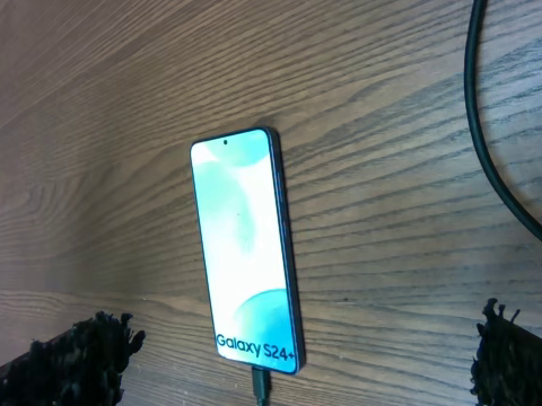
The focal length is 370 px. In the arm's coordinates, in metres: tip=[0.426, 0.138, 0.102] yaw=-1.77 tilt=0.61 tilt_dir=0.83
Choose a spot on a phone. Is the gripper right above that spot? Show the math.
Phone: at (237, 175)
Where the gripper would land: (417, 246)
Offset right in the image ≈ -0.115 m
Offset up in the image ≈ 0.033 m
Image right, in the arm's axes = (cos(yaw), sin(yaw)) = (cos(-1.77), sin(-1.77)) = (-0.198, -0.980)
Image up, in the arm's axes = (-sin(yaw), cos(yaw)) = (0.980, -0.198)
Move = offset right × image right + offset up × image up = -0.115 × (-0.198, -0.980) + 0.033 × (0.980, -0.198) = (0.055, 0.106) m
New position = tip + move = (0.426, 0.138) + (0.055, 0.106) = (0.481, 0.244) m
Distance to move = √(0.055² + 0.106²) = 0.119 m
Lined up (within 0.02 m)? 0.119 ≥ 0.02, so no
